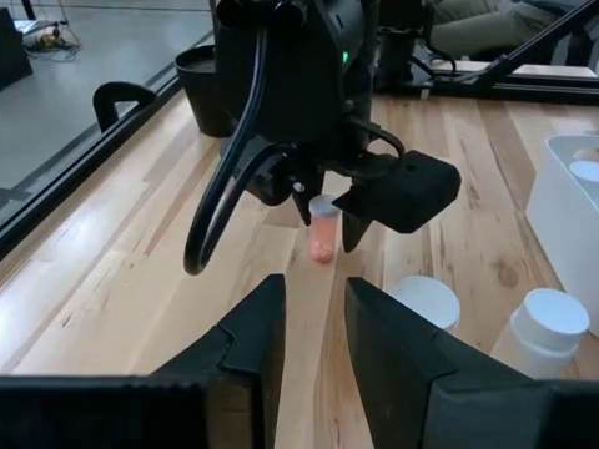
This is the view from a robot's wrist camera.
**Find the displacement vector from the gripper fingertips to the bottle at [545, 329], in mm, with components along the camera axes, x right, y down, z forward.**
(146, 42, 129)

